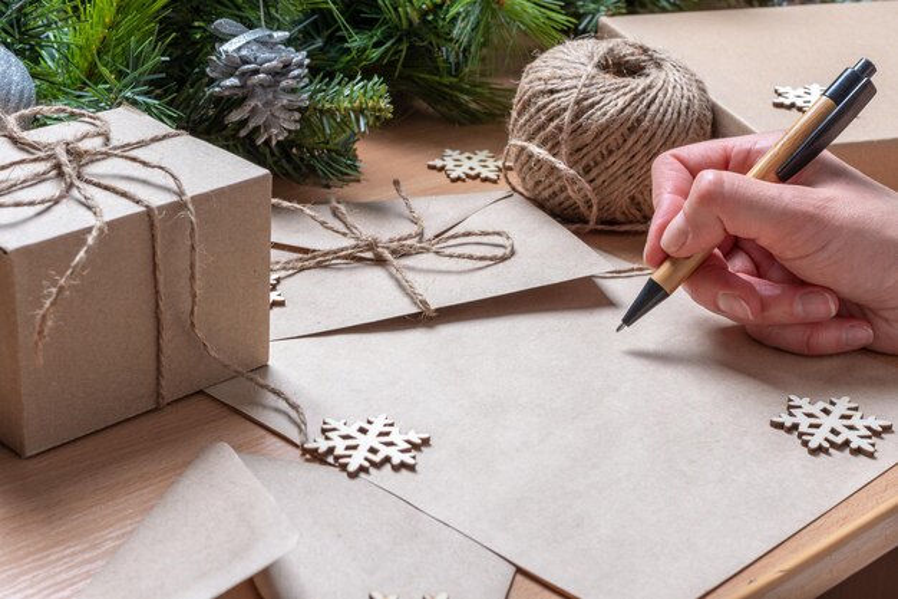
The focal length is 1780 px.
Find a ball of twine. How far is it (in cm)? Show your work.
Pixel: (601, 129)
Opposite edges: (528, 197), (674, 59)
Span in pixels = sqrt((674 - 528)^2 + (197 - 59)^2) = 201 px
Physical span: about 8.4 cm
Distance from the camera = focal length * physical span / span in pixels = 1780 * 8.4 / 201 = 74.4 cm
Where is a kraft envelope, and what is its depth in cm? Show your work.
Pixel: (426, 272)
Opposite edges: (280, 283), (575, 237)
Span in pixels = sqrt((575 - 280)^2 + (283 - 237)^2) = 299 px
Physical span: about 12.0 cm
Distance from the camera = focal length * physical span / span in pixels = 1780 * 12.0 / 299 = 71.4 cm
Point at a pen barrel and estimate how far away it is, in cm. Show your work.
Pixel: (758, 171)
Opposite edges: (662, 286), (829, 99)
Span in pixels = sqrt((829 - 662)^2 + (286 - 99)^2) = 251 px
Physical span: about 9.7 cm
Distance from the camera = focal length * physical span / span in pixels = 1780 * 9.7 / 251 = 68.8 cm
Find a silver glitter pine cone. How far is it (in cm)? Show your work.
Pixel: (260, 79)
Opposite edges: (228, 19), (287, 134)
Span in pixels = sqrt((287 - 228)^2 + (134 - 19)^2) = 129 px
Physical span: about 5.3 cm
Distance from the camera = focal length * physical span / span in pixels = 1780 * 5.3 / 129 = 73.1 cm
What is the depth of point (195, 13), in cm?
76.3
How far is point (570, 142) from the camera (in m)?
0.74
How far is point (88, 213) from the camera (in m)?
0.59
